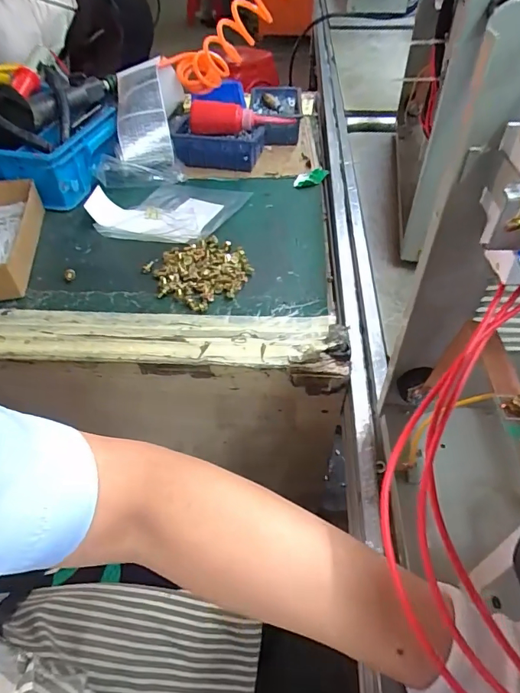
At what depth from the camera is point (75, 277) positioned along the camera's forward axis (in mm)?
549

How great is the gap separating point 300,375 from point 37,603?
35.6 centimetres

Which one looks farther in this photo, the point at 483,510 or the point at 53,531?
the point at 483,510

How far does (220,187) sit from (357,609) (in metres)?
0.62

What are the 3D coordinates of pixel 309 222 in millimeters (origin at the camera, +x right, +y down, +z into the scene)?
(70, -177, 629)

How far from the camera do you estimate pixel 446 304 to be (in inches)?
12.63

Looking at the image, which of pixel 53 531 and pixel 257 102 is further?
pixel 257 102

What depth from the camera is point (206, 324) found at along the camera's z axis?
489 millimetres

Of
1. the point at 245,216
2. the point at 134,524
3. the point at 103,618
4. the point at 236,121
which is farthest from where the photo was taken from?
the point at 236,121

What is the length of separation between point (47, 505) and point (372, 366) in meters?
0.35

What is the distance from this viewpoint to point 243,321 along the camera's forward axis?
19.23 inches

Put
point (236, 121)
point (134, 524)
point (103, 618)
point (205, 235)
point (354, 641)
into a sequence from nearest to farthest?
point (354, 641) → point (134, 524) → point (103, 618) → point (205, 235) → point (236, 121)

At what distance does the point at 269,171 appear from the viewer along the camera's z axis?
2.429 feet

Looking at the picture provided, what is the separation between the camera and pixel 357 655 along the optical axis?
230 millimetres

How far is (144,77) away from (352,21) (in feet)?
4.29

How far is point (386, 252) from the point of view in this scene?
0.60 metres

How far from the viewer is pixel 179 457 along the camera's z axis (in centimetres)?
28.0

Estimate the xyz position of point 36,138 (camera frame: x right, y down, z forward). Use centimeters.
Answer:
(-34.4, -31.9, 67.8)

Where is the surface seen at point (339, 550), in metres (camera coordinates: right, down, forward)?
(0.045, 0.115, 0.250)

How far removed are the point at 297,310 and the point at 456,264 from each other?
0.725 feet

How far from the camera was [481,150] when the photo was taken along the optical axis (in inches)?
9.37

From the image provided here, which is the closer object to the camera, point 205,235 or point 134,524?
point 134,524

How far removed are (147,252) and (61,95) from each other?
1.172 ft
